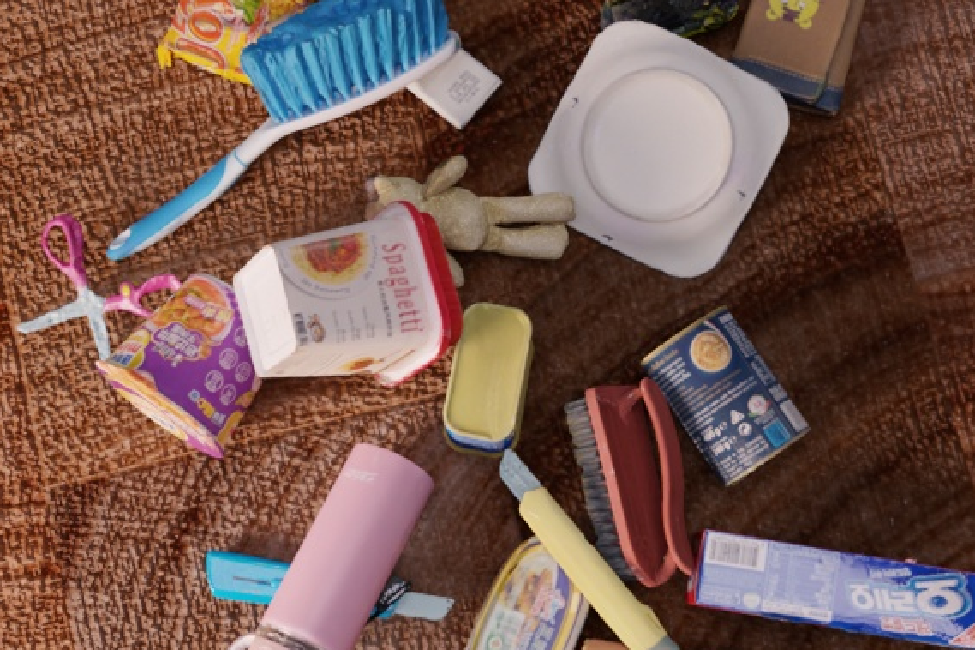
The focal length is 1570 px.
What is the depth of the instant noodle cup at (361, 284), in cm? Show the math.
Edges: (248, 346), (453, 279)
Real size parallel to the image plane ~ 14.9 cm
Size in the image = sqrt((453 - 248)**2 + (346 - 279)**2) = 216 px
Depth = focal length * real size / size in the image = 1570 * 14.9 / 216 = 108.3 cm
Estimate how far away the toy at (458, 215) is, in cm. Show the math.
Edges: (368, 181), (563, 255)
Real size parallel to the image plane ~ 15.4 cm
Size in the image = sqrt((563 - 368)**2 + (255 - 181)**2) = 209 px
Depth = focal length * real size / size in the image = 1570 * 15.4 / 209 = 115.7 cm
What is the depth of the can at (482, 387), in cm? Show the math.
Edges: (501, 305), (475, 452)
Real size parallel to the image plane ~ 10.7 cm
Size in the image = sqrt((501 - 475)**2 + (452 - 305)**2) = 149 px
Depth = focal length * real size / size in the image = 1570 * 10.7 / 149 = 112.7 cm
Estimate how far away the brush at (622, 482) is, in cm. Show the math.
Edges: (612, 386), (659, 586)
Real size parallel to the image plane ~ 14.6 cm
Size in the image = sqrt((659 - 612)**2 + (586 - 386)**2) = 205 px
Depth = focal length * real size / size in the image = 1570 * 14.6 / 205 = 111.8 cm
